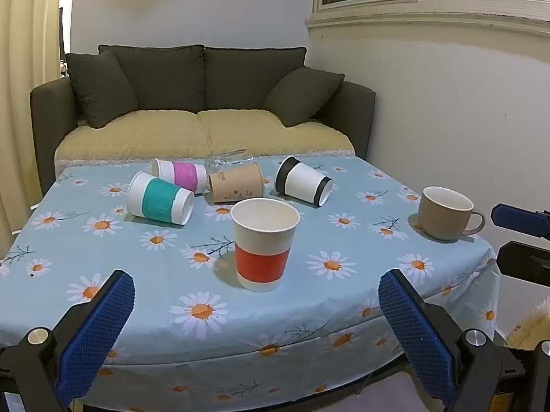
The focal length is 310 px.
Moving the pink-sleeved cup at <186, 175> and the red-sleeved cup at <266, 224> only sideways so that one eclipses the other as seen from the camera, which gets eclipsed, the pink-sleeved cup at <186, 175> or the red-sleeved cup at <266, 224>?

The pink-sleeved cup.

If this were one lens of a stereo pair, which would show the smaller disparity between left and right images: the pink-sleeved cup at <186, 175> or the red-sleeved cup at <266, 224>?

The pink-sleeved cup.

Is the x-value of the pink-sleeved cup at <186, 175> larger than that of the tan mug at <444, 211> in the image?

No.

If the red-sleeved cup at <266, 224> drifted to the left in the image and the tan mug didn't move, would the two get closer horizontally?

No.

